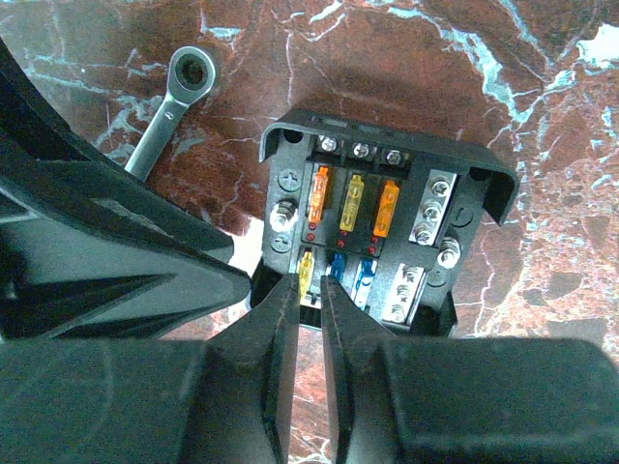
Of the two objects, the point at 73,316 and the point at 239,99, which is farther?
the point at 239,99

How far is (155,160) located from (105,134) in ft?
0.094

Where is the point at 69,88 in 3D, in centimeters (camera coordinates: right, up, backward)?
(-10.7, 6.5, -16.6)

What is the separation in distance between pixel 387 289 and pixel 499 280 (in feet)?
0.200

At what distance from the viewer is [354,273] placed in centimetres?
15.4

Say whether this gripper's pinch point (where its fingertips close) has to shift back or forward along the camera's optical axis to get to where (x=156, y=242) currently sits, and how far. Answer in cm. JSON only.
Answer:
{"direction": "back", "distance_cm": 2.7}

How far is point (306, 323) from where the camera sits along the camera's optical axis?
0.167 meters

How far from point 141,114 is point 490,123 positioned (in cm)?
14.6

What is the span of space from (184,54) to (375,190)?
0.296 ft

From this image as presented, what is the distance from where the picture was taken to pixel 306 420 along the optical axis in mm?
242

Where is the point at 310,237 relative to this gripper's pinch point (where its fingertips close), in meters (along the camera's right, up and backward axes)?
(0.005, 0.017, -0.003)

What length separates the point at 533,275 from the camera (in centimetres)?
17.2

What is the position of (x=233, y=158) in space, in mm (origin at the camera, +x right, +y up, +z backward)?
(-35, 34, -169)

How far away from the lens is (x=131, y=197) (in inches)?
5.52

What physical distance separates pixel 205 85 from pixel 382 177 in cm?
7.8

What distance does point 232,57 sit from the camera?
0.491 ft

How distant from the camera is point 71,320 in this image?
0.114m

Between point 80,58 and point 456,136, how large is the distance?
160 millimetres

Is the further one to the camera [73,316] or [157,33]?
[157,33]

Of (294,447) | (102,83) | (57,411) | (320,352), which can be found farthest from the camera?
(294,447)

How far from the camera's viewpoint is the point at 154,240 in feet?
0.400

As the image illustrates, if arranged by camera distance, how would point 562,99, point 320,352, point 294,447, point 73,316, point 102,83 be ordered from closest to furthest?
point 73,316 → point 562,99 → point 102,83 → point 320,352 → point 294,447

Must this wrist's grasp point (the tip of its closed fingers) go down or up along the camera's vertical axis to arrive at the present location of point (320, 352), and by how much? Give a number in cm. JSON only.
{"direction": "down", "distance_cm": 4.8}

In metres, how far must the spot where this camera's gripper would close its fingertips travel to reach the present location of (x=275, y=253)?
0.022

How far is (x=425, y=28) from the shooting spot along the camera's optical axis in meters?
0.135

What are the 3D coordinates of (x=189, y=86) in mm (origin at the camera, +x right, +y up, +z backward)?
(-49, 59, -151)
